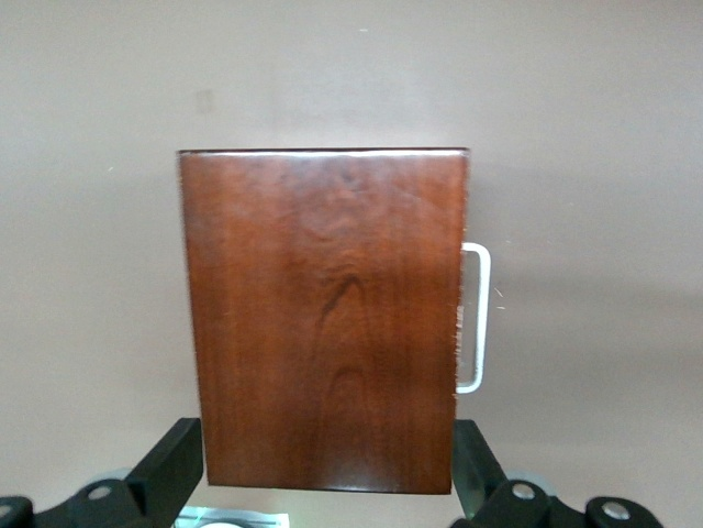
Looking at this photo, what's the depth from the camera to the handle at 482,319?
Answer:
23.8 in
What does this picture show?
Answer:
It shows a robot gripper's view of a polished wooden box with a white handle on a plain pale surface.
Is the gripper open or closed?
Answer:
It is open.
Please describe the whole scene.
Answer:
A glossy reddish-brown wooden box with a white handle on its right side sits on a plain light grey-beige surface. Two black gripper fingers with round metal fasteners reach in from the bottom corners, one on each side of the box's lower end. Part of a pale, shiny object shows at the bottom edge.
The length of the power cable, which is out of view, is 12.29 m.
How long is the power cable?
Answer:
12.29 m
